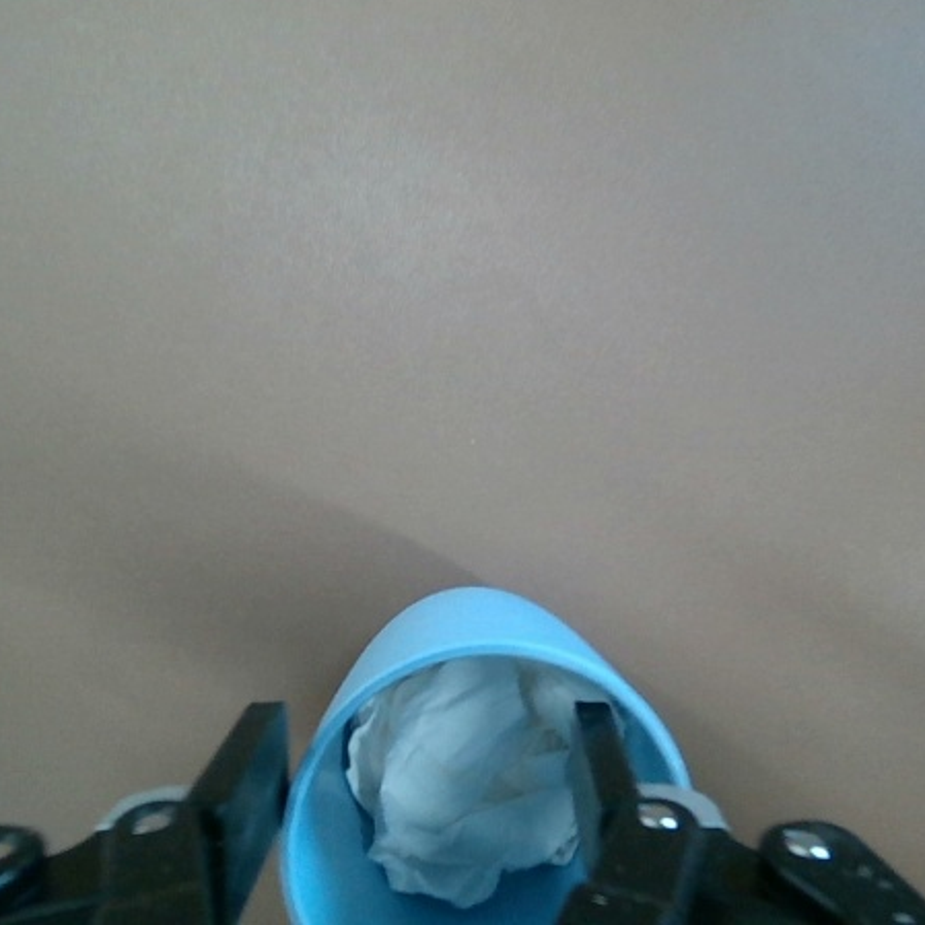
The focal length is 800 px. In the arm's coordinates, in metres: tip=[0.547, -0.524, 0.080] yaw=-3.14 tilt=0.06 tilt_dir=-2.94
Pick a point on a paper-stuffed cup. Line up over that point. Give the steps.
Paper-stuffed cup: at (474, 771)
Going straight down, the gripper lands at: (429, 704)
Offset right in the image ≈ 0.010 m
Offset up in the image ≈ -0.017 m
Image right, in the arm's axes = (cos(yaw), sin(yaw)) = (cos(-3.14), sin(-3.14)) = (-1.000, -0.002)
Image up, in the arm's axes = (-sin(yaw), cos(yaw)) = (0.002, -1.000)
Move = offset right * image right + offset up * image up = 0.010 * (-1.000, -0.002) + (-0.017) * (0.002, -1.000) = (-0.010, 0.017) m
Target = tip + move = (0.547, -0.524) + (-0.010, 0.017) = (0.537, -0.507) m
Length of the move = sqrt((-0.010)^2 + 0.017^2) = 0.01972 m
Already lined up (within 0.02 m)? 0.01972 < 0.02, so yes
